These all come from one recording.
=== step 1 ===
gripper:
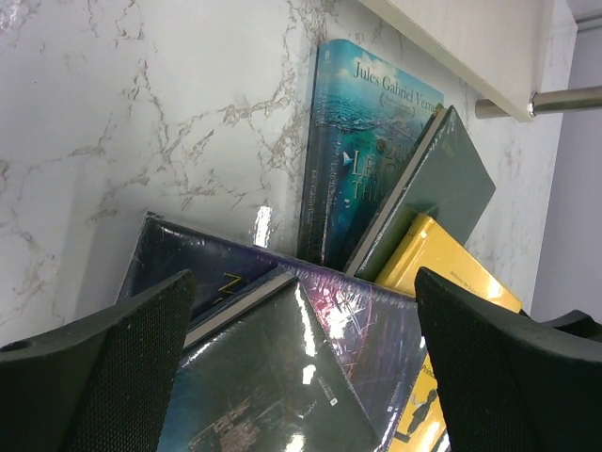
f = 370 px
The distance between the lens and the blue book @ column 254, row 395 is 19.7 cm.
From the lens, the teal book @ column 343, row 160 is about 27.9 cm away.
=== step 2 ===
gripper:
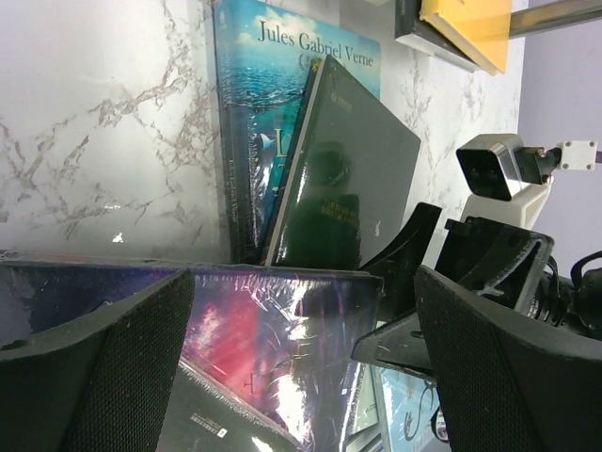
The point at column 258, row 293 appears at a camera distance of 20.9 cm.
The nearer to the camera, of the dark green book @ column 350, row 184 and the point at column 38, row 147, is the point at column 38, row 147.
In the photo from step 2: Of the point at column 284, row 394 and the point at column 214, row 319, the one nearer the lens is the point at column 214, row 319.
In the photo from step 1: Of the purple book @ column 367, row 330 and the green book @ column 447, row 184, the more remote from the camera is the green book.
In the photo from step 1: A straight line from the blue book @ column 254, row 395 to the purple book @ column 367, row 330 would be 9.4 cm long.
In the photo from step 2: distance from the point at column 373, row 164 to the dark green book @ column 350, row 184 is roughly 3.4 cm
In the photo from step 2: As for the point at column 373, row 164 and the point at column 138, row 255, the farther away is the point at column 373, row 164.
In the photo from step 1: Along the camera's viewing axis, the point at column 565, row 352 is 6.5 cm out.
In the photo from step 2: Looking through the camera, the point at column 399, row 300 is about 28.9 cm away.
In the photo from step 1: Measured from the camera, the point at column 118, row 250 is 20.5 cm away.
